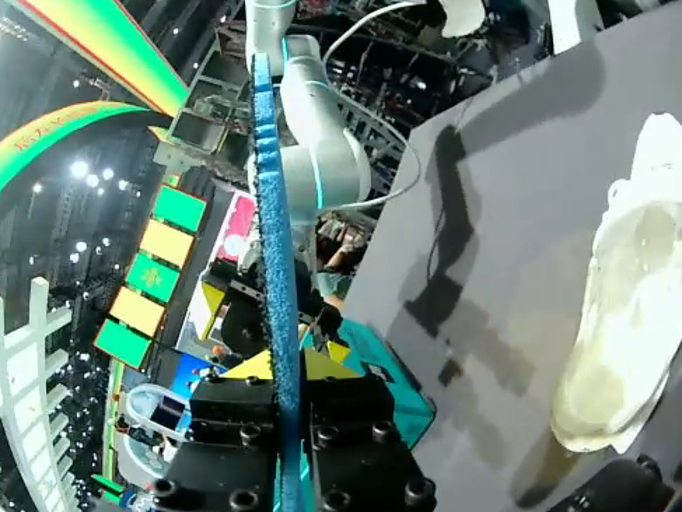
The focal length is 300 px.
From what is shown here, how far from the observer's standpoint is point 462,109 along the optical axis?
2.062 feet

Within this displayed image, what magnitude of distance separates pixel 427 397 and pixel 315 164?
1.285 feet

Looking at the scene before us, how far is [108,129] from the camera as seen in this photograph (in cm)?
377.2

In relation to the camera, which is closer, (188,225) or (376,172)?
(376,172)

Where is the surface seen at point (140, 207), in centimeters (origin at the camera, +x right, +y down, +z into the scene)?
(-477.1, -112.8, 587.0)

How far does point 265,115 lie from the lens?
8.6 centimetres

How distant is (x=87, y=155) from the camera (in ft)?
11.979

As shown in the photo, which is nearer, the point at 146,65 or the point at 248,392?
the point at 248,392

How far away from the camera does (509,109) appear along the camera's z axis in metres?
0.444

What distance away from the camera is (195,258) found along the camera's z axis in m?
6.126

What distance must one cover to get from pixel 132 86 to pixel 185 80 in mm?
1516

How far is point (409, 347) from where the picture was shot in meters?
0.527

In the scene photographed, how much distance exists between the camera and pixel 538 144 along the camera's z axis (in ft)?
1.181

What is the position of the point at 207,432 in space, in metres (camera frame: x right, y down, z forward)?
(-0.035, 0.050, 0.066)

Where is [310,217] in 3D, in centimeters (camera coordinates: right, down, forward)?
(-4.4, -5.5, 42.1)

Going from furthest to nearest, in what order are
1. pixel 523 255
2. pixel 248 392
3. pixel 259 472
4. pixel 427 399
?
pixel 427 399 > pixel 523 255 > pixel 248 392 > pixel 259 472

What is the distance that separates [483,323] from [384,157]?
7.521ft

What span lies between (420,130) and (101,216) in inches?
255.60

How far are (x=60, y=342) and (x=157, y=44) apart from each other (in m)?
6.486

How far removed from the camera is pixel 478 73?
69.64 inches

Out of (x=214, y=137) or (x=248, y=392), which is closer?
(x=248, y=392)

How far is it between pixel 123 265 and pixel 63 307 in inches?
83.91

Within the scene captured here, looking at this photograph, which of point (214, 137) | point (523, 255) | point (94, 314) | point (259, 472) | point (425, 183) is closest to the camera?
point (259, 472)
